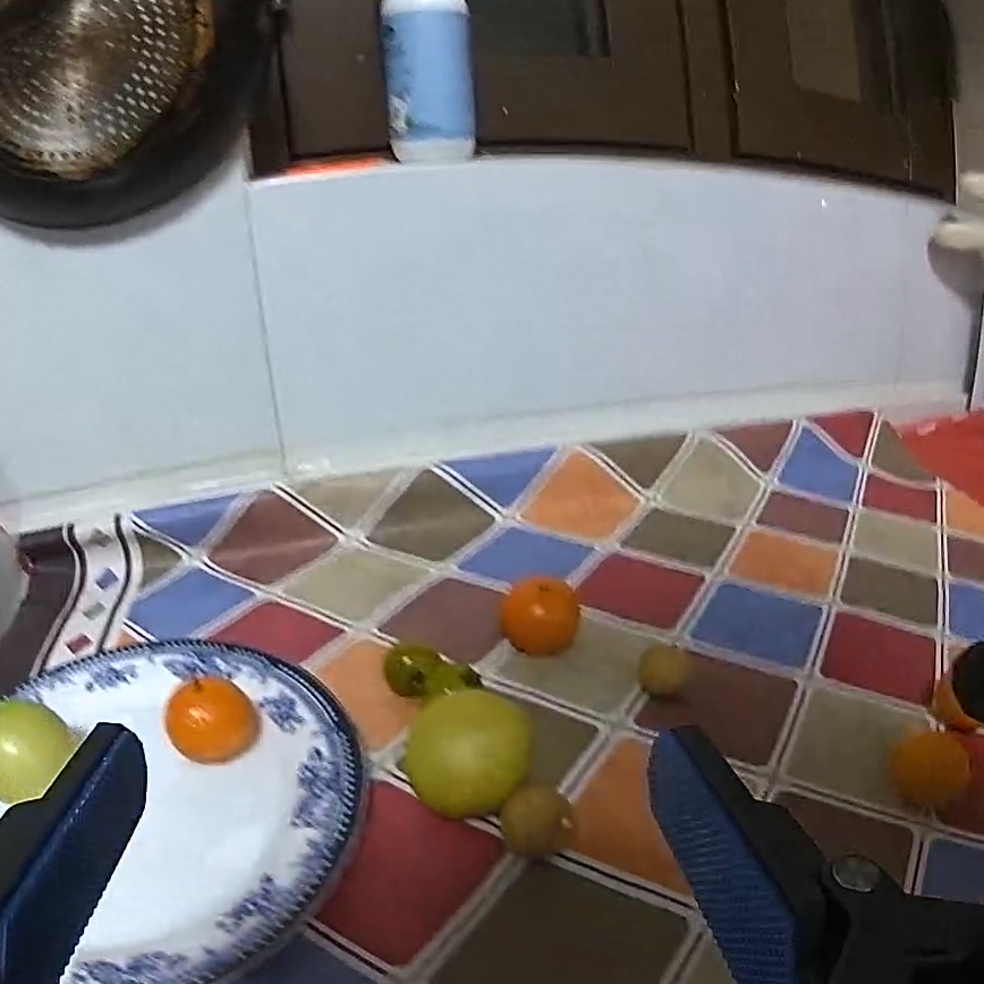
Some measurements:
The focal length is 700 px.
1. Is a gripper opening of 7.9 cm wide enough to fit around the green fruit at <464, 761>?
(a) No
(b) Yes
(b) Yes
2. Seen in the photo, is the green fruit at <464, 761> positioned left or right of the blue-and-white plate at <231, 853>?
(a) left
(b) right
(b) right
